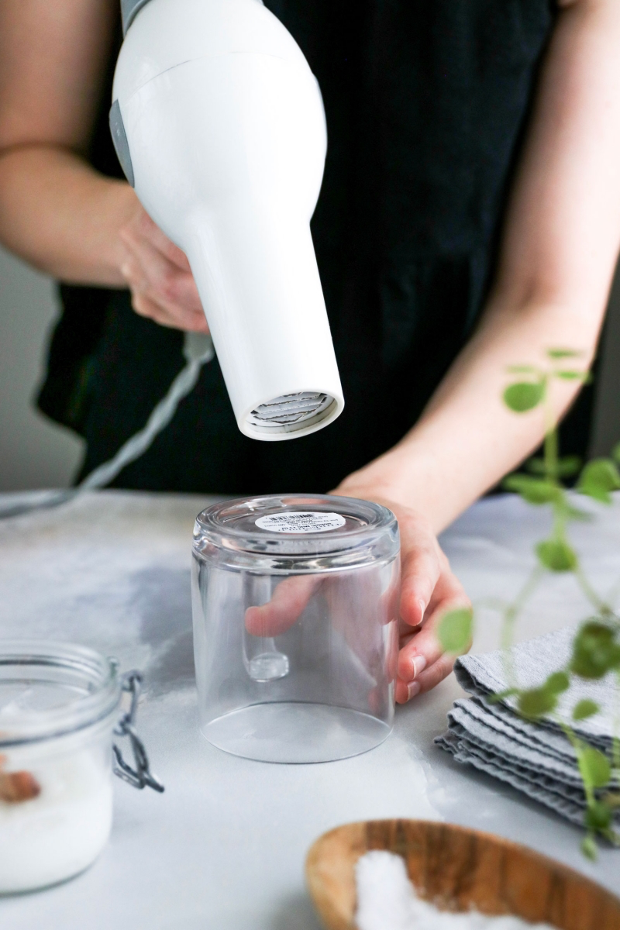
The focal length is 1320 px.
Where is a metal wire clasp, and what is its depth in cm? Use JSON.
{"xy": [136, 742], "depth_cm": 47.7}
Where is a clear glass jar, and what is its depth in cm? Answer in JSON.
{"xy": [297, 625], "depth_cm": 55.6}
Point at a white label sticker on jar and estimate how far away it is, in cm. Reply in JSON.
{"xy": [301, 521], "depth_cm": 56.3}
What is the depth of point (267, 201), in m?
0.54
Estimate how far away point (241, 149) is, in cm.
53.1
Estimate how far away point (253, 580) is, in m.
0.55
